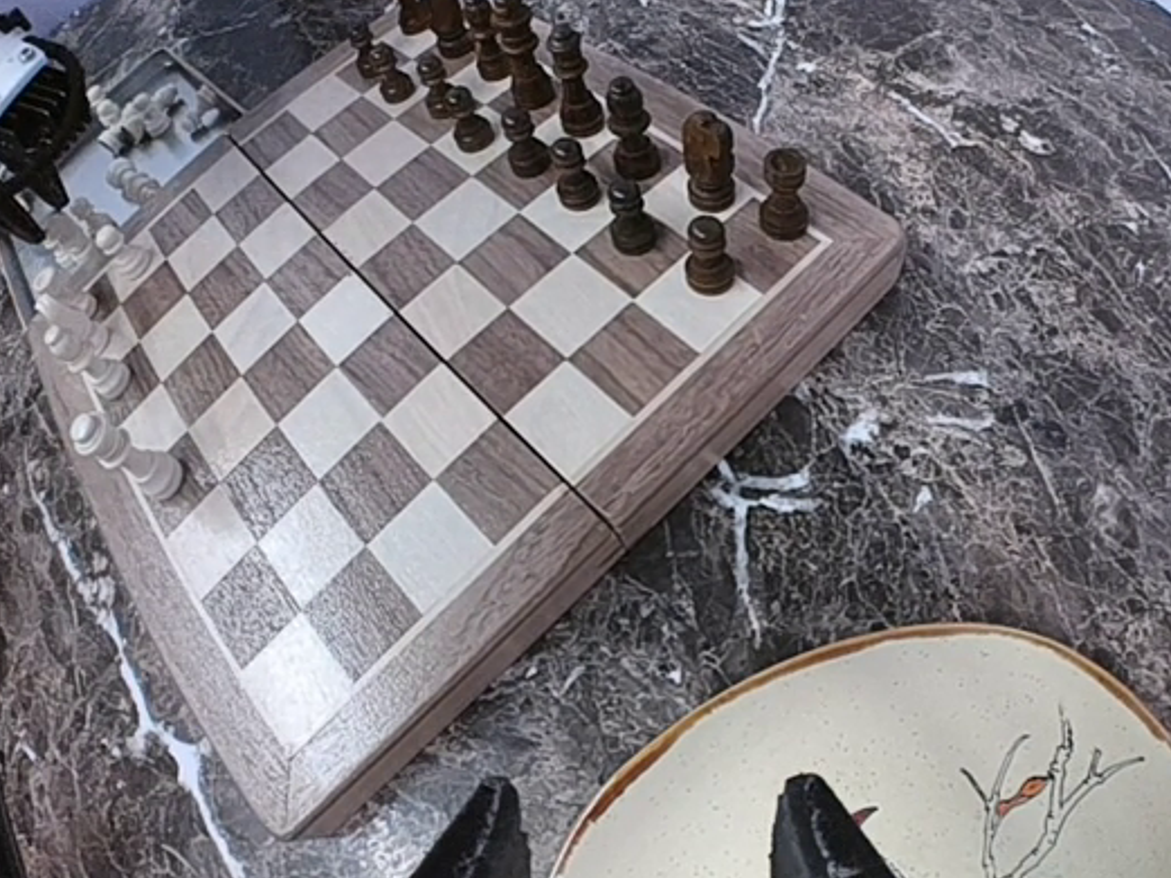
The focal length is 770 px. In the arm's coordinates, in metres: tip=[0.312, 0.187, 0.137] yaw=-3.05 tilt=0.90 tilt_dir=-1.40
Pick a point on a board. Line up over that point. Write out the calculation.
Board: at (430, 403)
Spot straight below the gripper: (690, 790)
Error right in the picture: about -0.082 m
Error up in the picture: about 0.117 m
Picture right, in the arm's axes = (cos(yaw), sin(yaw)) = (cos(-3.05), sin(-3.05)) = (-0.996, -0.091)
Picture up, in the arm's axes = (-sin(yaw), cos(yaw)) = (0.091, -0.996)
Move = error right * picture right + error up * picture up = -0.082 * (-0.996, -0.091) + 0.117 * (0.091, -0.996) = (0.092, -0.109) m
New position = tip + move = (0.312, 0.187) + (0.092, -0.109) = (0.404, 0.078) m
Distance to move = sqrt(0.092^2 + (-0.109)^2) = 0.143 m
Lined up to begin with (within 0.02 m)? 0.143 >= 0.02, so no
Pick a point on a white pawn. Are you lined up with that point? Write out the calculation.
White pawn: at (156, 470)
Spot straight below the gripper: (690, 790)
Error right in the picture: about -0.183 m
Error up in the picture: about 0.092 m
Picture right, in the arm's axes = (cos(yaw), sin(yaw)) = (cos(-3.05), sin(-3.05)) = (-0.996, -0.091)
Picture up, in the arm's axes = (-sin(yaw), cos(yaw)) = (0.091, -0.996)
Move = error right * picture right + error up * picture up = -0.183 * (-0.996, -0.091) + 0.092 * (0.091, -0.996) = (0.191, -0.075) m
New position = tip + move = (0.312, 0.187) + (0.191, -0.075) = (0.503, 0.112) m
Distance to move = sqrt(0.191^2 + (-0.075)^2) = 0.205 m
Lined up (within 0.02 m)? 0.205 >= 0.02, so no
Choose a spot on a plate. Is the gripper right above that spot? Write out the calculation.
Plate: at (1039, 814)
Spot straight below the gripper: (690, 790)
Error right in the picture: about 0.100 m
Error up in the picture: about -0.016 m
Picture right, in the arm's axes = (cos(yaw), sin(yaw)) = (cos(-3.05), sin(-3.05)) = (-0.996, -0.091)
Picture up, in the arm's axes = (-sin(yaw), cos(yaw)) = (0.091, -0.996)
Move = error right * picture right + error up * picture up = 0.100 * (-0.996, -0.091) + (-0.016) * (0.091, -0.996) = (-0.101, 0.007) m
New position = tip + move = (0.312, 0.187) + (-0.101, 0.007) = (0.211, 0.194) m
Distance to move = sqrt((-0.101)^2 + 0.007^2) = 0.101 m
Lined up (within 0.02 m)? 0.101 >= 0.02, so no
